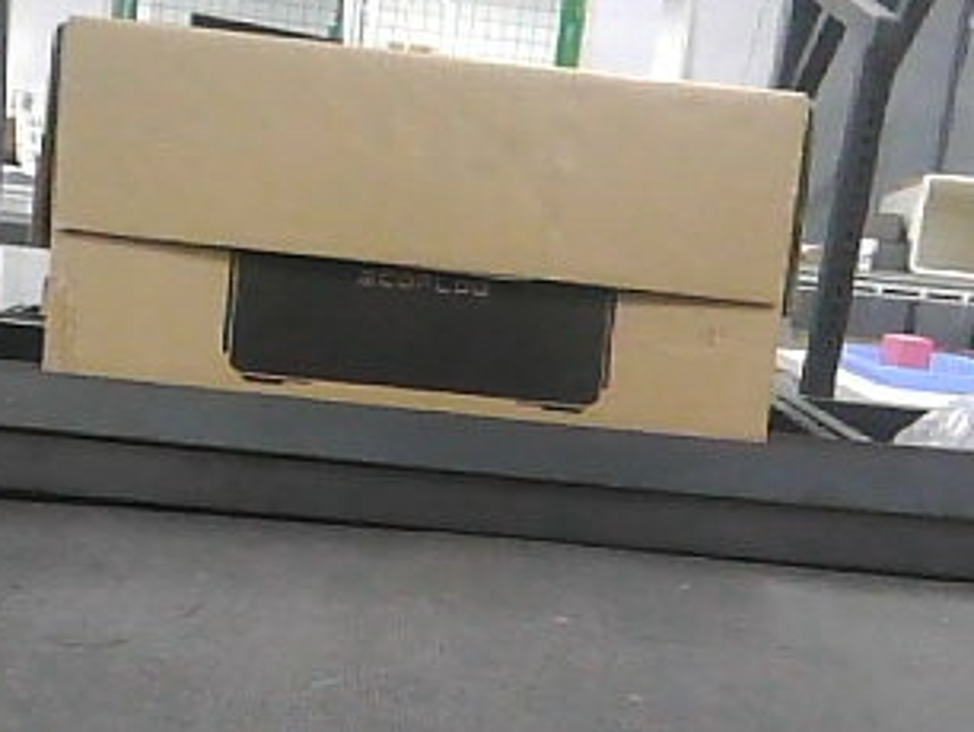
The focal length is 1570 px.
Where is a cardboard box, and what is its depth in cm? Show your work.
Location: (421, 195)
Endpoints: (49, 193), (790, 269)
Size in pixels = √((790 − 49)² + (269 − 193)²) = 745 px
Physical size ≈ 45.2 cm
Depth = focal length × physical size / size in pixels = 1570 × 45.2 / 745 = 95.3 cm
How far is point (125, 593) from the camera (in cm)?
78.9
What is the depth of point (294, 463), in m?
0.943
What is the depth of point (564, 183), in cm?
93.3
